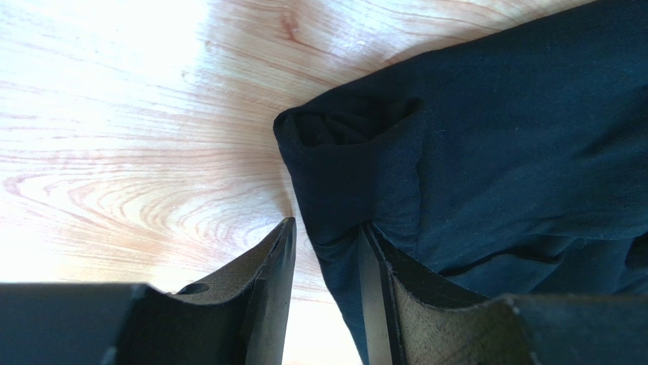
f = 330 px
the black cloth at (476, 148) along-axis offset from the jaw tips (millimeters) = 24
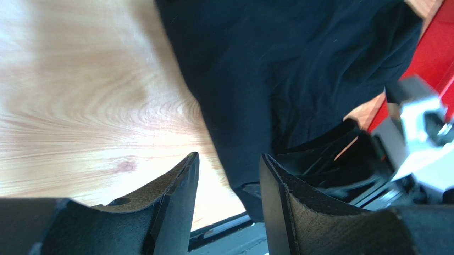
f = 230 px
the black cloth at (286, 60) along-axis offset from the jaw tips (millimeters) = 120
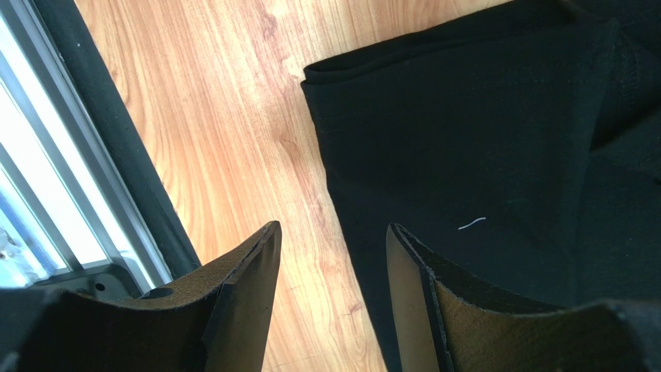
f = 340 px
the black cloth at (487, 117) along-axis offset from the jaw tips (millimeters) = 57
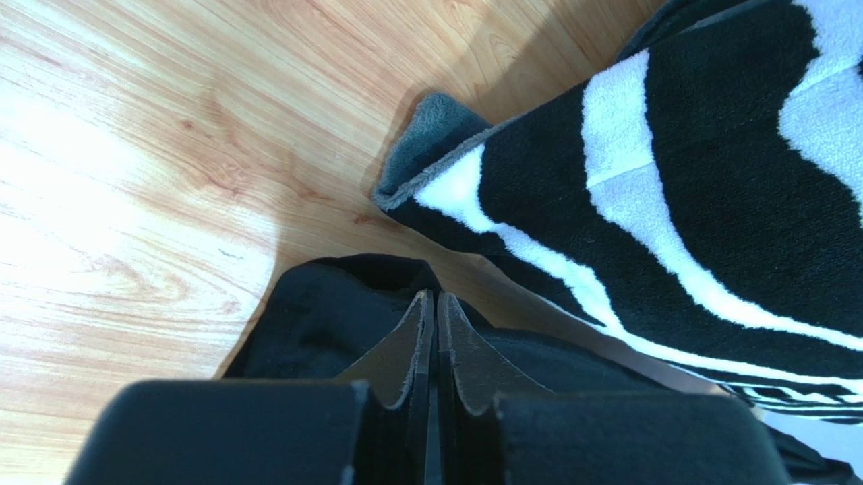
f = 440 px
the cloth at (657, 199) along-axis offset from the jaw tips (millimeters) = 62
